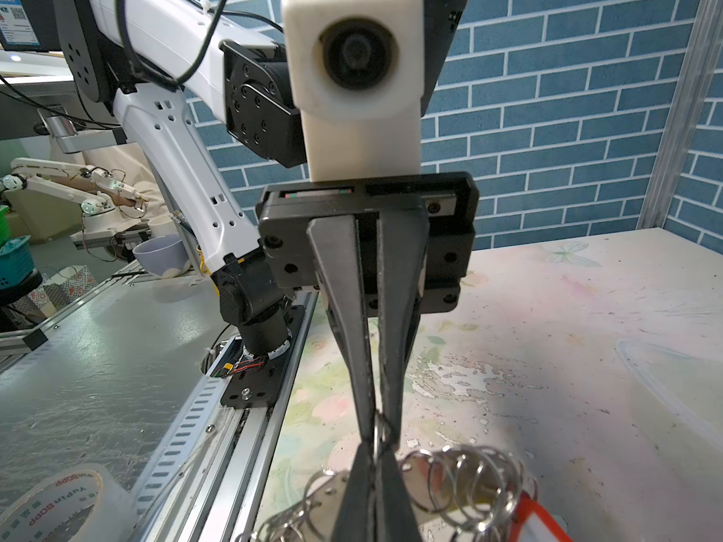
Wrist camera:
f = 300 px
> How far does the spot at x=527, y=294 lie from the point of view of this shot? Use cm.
Maybe 48.8 centimetres.
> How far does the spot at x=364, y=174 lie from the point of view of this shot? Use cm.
Maybe 14.7 centimetres.
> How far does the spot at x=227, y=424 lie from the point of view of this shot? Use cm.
Maybe 36.1 centimetres.
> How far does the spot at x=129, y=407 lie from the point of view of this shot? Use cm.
Maybe 40.8 centimetres.
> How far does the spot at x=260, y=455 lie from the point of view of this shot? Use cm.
Maybe 32.3 centimetres.
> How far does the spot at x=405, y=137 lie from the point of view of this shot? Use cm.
Maybe 13.4 centimetres.
